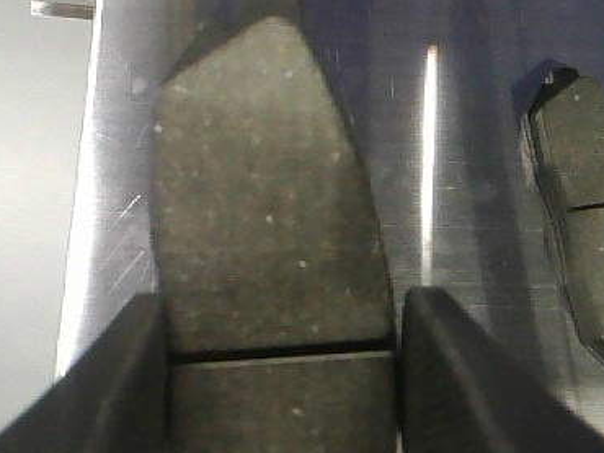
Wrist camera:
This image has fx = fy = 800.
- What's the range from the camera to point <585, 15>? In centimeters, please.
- 31.7 centimetres
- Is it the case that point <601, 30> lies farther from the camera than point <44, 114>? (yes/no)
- No
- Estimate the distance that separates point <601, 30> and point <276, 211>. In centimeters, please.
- 24.2 centimetres
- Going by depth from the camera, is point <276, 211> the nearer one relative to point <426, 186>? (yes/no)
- Yes
